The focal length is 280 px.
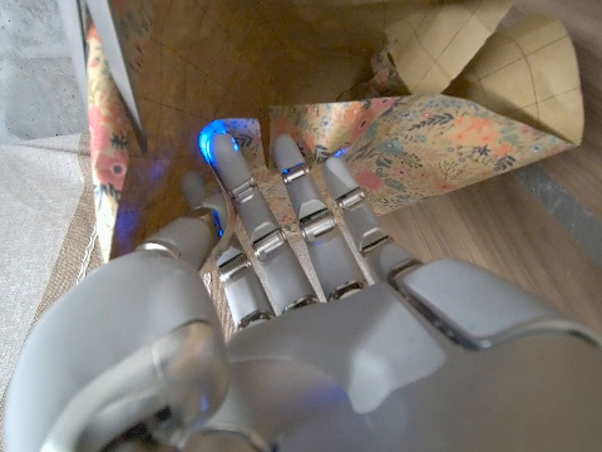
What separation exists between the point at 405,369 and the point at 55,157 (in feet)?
2.760

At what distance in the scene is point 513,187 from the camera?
0.863ft

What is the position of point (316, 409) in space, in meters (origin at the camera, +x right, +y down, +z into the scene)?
(0.003, 0.033, 0.055)

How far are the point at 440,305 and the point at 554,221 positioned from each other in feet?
0.726

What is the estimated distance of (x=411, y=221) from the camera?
0.418 metres

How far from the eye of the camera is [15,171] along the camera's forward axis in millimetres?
574

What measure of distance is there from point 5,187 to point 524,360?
0.849m

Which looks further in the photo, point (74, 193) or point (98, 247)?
point (74, 193)

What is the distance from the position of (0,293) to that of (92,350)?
0.584m

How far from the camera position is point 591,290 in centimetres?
21.2

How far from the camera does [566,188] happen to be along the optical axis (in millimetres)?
223

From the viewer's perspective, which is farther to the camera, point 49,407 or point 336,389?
point 336,389

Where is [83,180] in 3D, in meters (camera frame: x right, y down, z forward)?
(-0.488, -0.094, 0.570)

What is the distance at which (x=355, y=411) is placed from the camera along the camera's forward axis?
0.183 ft

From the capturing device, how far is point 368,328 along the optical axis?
6.7cm

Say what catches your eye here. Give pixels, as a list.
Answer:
- floral paper (430, 132)

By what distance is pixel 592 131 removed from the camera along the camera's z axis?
0.676 feet

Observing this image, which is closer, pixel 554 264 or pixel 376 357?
pixel 376 357
